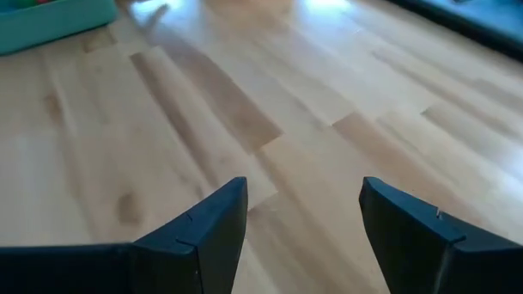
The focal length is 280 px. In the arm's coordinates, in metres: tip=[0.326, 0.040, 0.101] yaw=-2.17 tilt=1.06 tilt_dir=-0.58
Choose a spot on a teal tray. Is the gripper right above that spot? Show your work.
Teal tray: pixel (56, 15)
Going straight down, the gripper lands at: (301, 270)
Error right in the picture ~ -0.308 m
Error up in the picture ~ 0.300 m
Picture right, in the arm's axes = (cos(yaw), sin(yaw)) = (cos(-2.17), sin(-2.17)) = (-0.564, -0.826)
Picture up, in the arm's axes = (-sin(yaw), cos(yaw)) = (0.826, -0.564)
Move = error right * picture right + error up * picture up = -0.308 * (-0.564, -0.826) + 0.300 * (0.826, -0.564) = (0.422, 0.085) m
Goal = tip + move = (0.326, 0.040) + (0.422, 0.085) = (0.748, 0.125) m
Length of the move = sqrt(0.422**2 + 0.085**2) = 0.430 m
Lined up (within 0.02 m)? 0.430 >= 0.02, so no
